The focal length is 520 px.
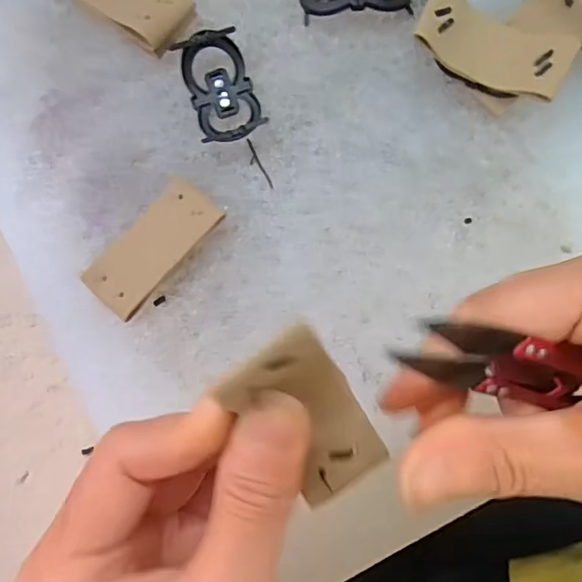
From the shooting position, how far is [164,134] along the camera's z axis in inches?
8.89

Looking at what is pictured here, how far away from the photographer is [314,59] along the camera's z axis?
0.741 ft

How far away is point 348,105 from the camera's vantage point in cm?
22.2

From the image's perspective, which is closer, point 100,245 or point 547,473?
point 547,473

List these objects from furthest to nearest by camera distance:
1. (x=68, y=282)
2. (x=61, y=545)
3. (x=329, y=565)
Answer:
(x=68, y=282), (x=329, y=565), (x=61, y=545)

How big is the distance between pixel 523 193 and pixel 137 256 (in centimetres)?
16.0

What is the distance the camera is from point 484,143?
0.712 feet

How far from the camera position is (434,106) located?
220mm

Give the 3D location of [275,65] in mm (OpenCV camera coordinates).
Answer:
(-7, -98, 226)

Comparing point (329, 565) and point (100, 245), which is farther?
point (100, 245)

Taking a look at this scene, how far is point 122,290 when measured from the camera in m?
0.21

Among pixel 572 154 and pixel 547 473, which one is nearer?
pixel 547 473

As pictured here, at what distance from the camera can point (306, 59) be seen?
0.23 metres

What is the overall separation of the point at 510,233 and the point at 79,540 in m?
0.18

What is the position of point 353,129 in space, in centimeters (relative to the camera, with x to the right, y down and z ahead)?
(2.7, -6.9, 22.1)

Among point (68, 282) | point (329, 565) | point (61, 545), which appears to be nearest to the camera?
point (61, 545)

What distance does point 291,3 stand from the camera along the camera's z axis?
232 millimetres

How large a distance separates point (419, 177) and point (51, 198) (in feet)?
0.52

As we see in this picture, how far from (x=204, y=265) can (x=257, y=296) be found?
0.03 m

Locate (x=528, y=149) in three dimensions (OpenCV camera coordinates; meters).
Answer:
(0.098, -0.059, 0.216)

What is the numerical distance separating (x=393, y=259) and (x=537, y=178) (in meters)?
0.07

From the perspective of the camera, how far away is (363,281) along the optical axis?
213mm
